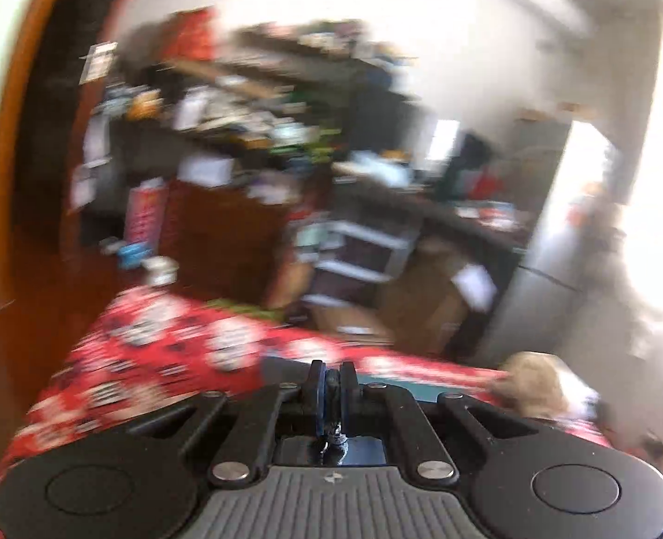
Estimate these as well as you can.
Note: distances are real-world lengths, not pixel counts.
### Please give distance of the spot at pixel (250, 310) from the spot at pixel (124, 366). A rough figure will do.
110 centimetres

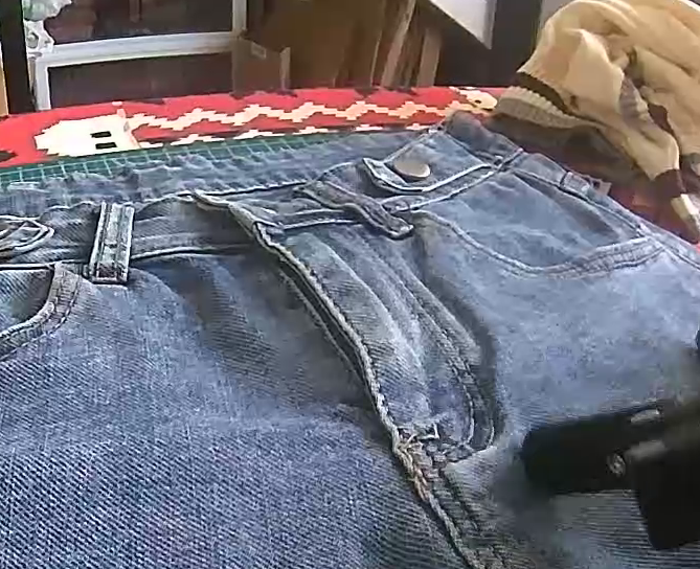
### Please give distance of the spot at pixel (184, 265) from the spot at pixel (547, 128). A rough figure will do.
26 centimetres

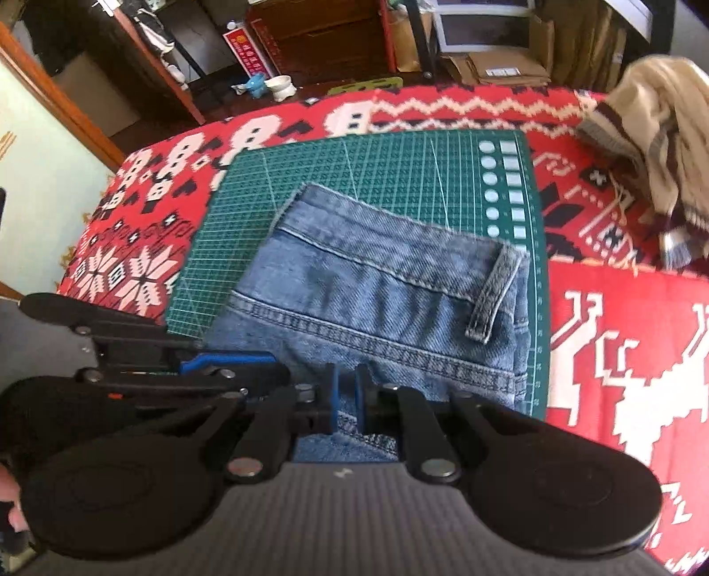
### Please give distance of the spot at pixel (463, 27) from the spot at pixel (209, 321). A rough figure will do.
153 centimetres

